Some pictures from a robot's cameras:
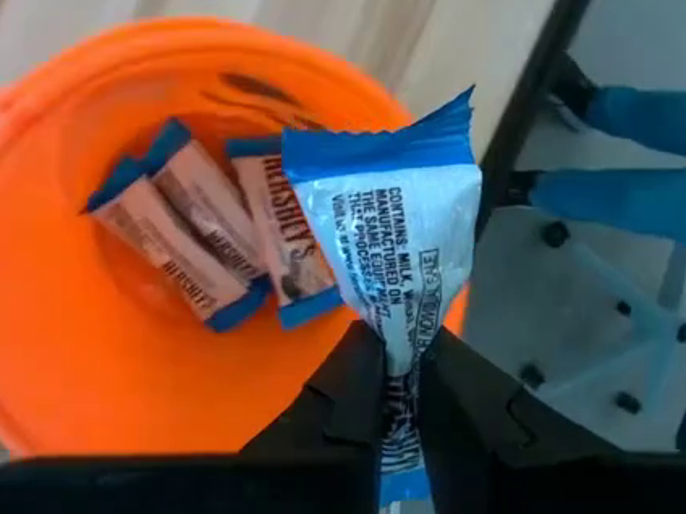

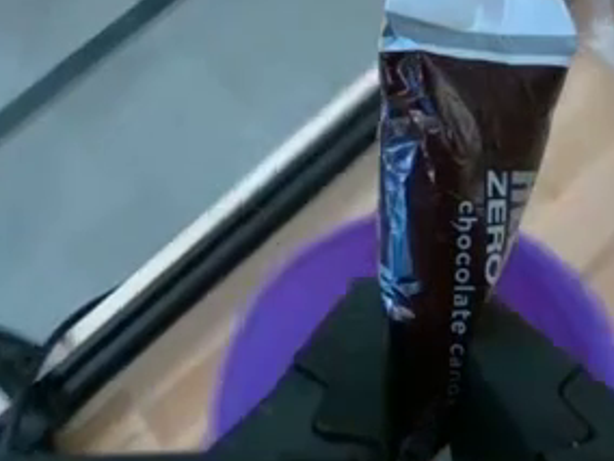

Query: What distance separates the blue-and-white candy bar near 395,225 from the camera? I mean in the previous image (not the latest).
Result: 9.0 cm.
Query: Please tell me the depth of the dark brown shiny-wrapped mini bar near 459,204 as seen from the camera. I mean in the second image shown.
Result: Close to 7.7 cm.
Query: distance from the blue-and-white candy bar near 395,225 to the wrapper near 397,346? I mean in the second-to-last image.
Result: Straight line: 2.1 cm.
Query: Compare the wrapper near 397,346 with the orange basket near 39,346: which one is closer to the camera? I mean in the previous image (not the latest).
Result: The closer one is the wrapper.
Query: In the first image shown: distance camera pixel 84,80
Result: Its depth is about 12.7 cm.
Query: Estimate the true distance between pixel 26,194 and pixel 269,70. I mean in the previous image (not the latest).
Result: Around 7.9 cm, point to point.
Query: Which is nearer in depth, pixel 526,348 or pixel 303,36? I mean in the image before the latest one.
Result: Pixel 303,36.
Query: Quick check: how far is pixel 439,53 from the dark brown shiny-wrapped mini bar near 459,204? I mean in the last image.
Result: Roughly 1.7 cm.
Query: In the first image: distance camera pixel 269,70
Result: Approximately 15.8 cm.
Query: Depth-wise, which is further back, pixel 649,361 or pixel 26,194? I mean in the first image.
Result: The farther one is pixel 649,361.
